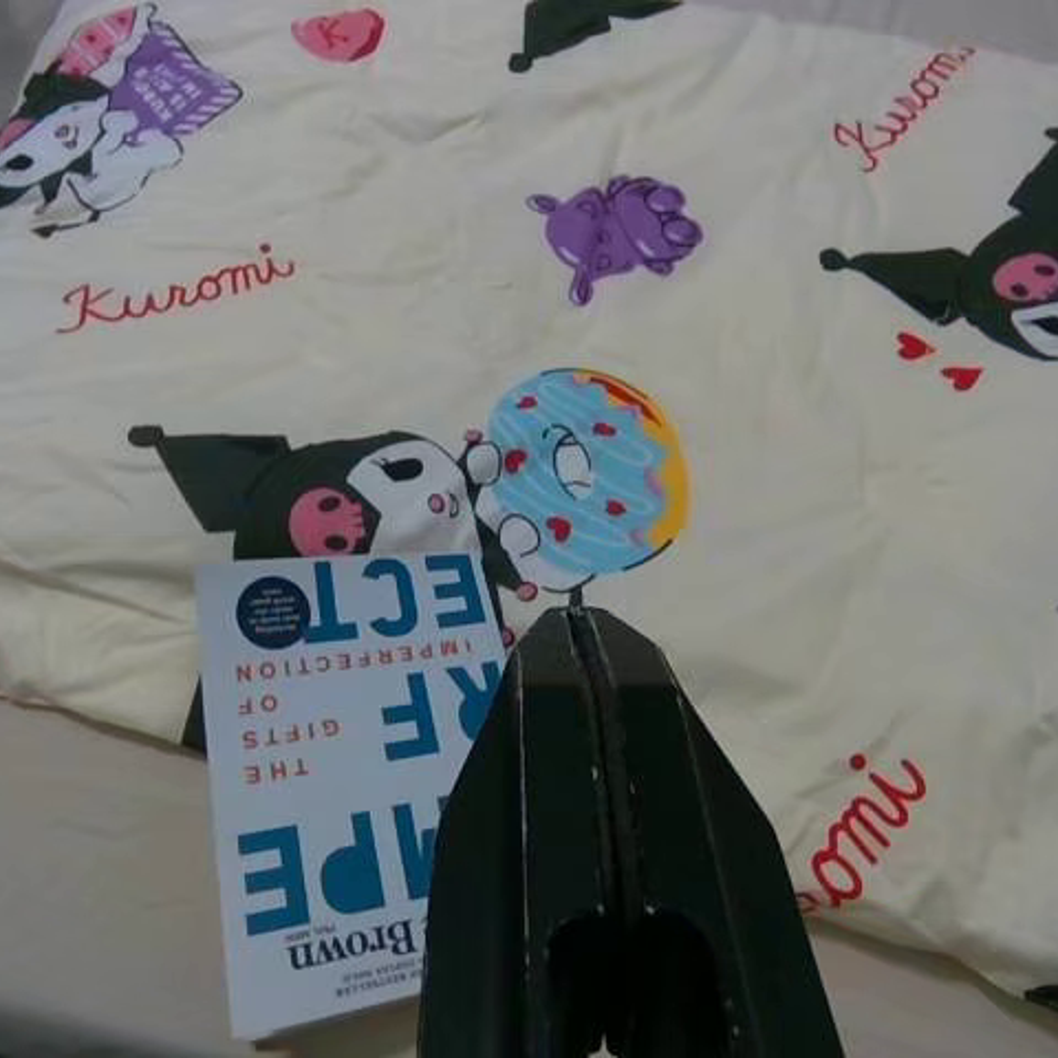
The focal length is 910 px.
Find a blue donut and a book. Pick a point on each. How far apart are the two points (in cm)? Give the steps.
Blue donut: pixel (580, 472), depth ≈ 49.3 cm
Book: pixel (338, 772), depth ≈ 39.7 cm
Difference across the image ≈ 17.7 cm
Depth difference = 49.3 - 39.7 = 9.6 cm
Straight-line distance = √(difference across the image² + depth difference²) = √(17.7² + 9.6²) = 20.1 cm
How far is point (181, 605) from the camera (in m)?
0.457
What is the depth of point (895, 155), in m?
0.625
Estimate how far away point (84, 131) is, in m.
0.645
